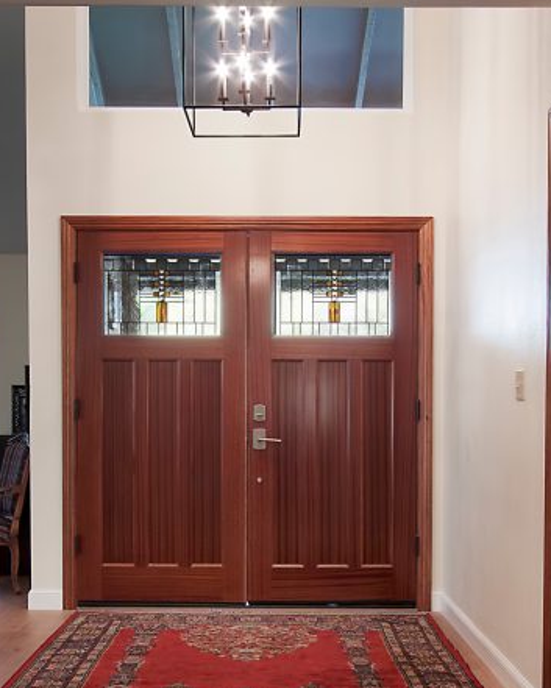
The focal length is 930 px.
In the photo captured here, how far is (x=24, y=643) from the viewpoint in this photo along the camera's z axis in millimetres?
4202

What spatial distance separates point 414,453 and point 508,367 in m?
1.45

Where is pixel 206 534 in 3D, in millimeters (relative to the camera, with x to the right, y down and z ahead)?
(-376, 1043, 5026)

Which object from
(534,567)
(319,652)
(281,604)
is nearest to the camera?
(534,567)

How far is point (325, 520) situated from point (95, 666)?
1685 millimetres

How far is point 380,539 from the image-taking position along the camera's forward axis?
5064 mm

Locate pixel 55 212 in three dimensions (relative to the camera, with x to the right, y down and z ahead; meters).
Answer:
(-1.19, -0.70, 5.11)

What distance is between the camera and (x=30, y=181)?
513 cm

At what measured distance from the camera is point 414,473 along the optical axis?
5.07 metres

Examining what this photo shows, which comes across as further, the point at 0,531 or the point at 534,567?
the point at 0,531

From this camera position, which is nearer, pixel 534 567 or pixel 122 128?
pixel 534 567

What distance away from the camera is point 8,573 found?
20.1 feet

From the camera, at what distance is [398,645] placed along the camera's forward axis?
13.7ft

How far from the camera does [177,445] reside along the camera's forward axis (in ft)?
16.6

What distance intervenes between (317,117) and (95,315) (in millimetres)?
1614

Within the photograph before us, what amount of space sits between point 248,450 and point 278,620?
0.93m

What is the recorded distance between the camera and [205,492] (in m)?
5.04

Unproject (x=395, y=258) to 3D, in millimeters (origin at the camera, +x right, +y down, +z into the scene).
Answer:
(658, -464, 5173)

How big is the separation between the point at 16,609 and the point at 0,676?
132 centimetres

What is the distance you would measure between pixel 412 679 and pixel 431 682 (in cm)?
8

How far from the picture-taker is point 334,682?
3.56 meters

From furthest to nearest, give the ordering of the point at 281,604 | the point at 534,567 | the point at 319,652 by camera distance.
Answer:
the point at 281,604, the point at 319,652, the point at 534,567

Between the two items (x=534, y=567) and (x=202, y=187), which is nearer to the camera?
(x=534, y=567)
